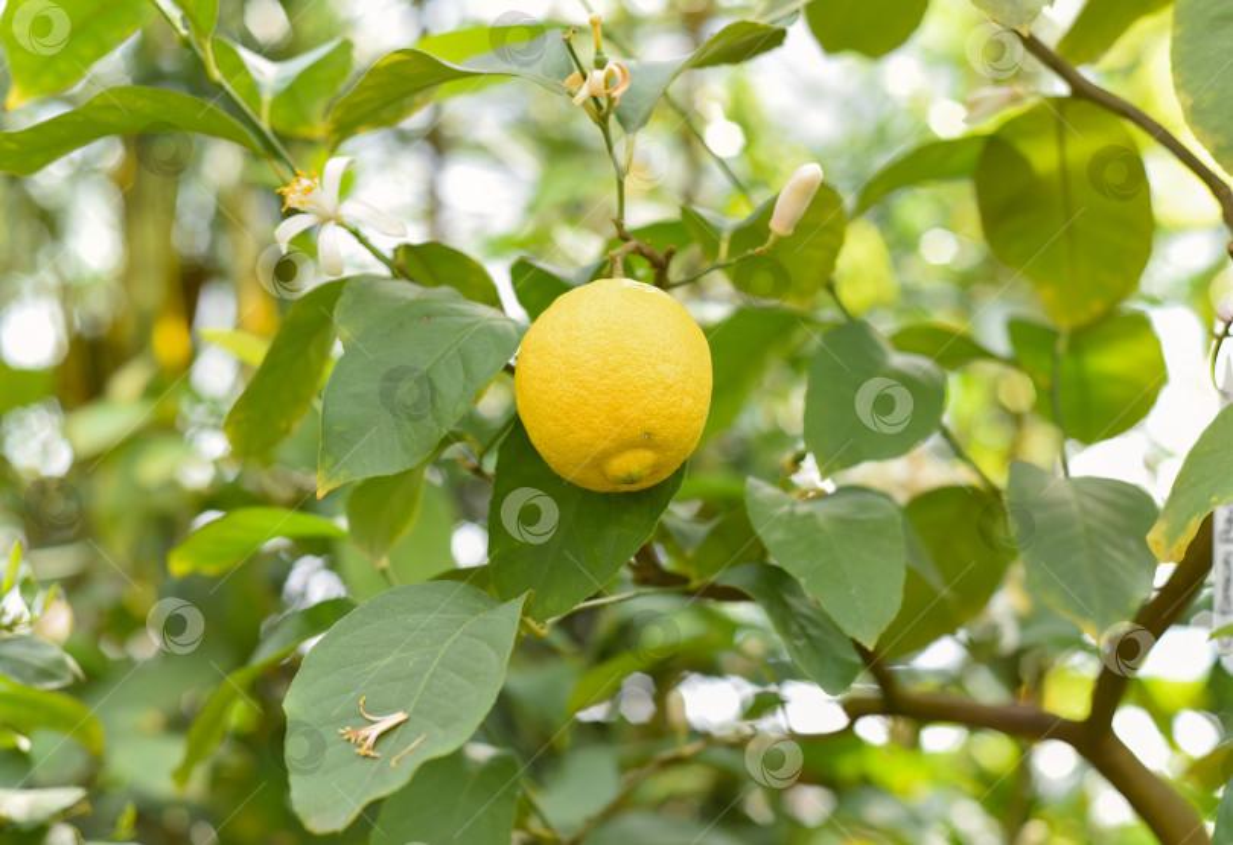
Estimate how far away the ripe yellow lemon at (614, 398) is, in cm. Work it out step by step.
Endpoints: (614, 276), (612, 492)
Real size: about 9.8 cm
Apparent size = sqrt((614 - 612)^2 + (492 - 276)^2) = 216 px
Focal length: about 1000 px
Distance from the camera = focal length * real size / apparent size = 1000 * 9.8 / 216 = 45.4 cm
